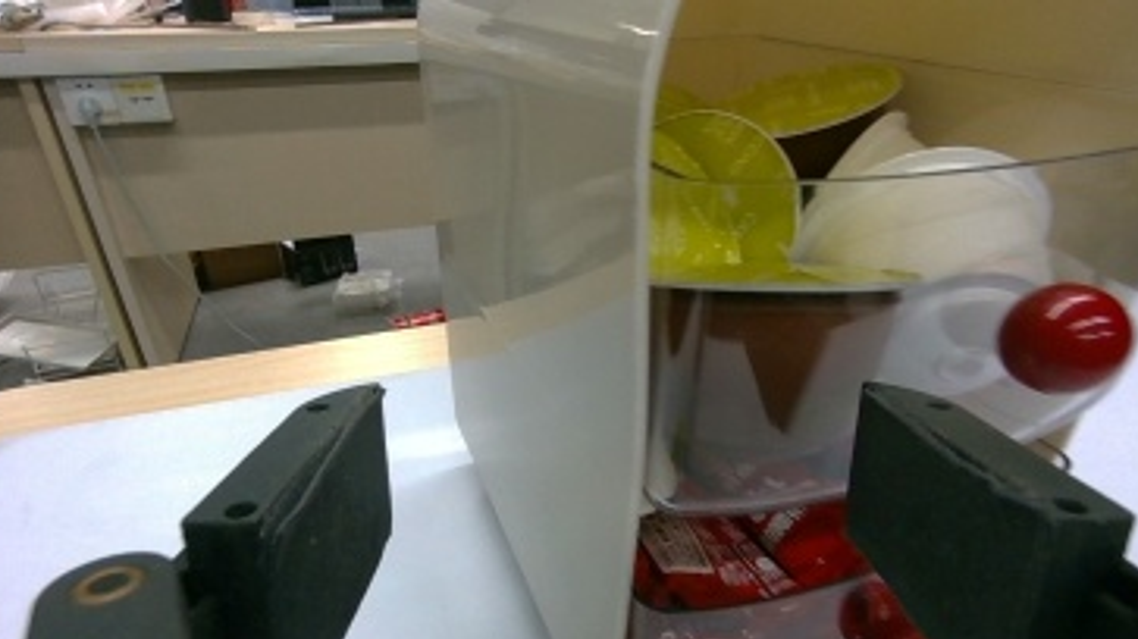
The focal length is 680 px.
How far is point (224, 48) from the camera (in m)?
1.243
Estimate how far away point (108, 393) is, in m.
0.374
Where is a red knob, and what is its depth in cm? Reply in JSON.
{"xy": [1064, 336], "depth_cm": 10.1}
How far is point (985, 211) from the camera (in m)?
0.117
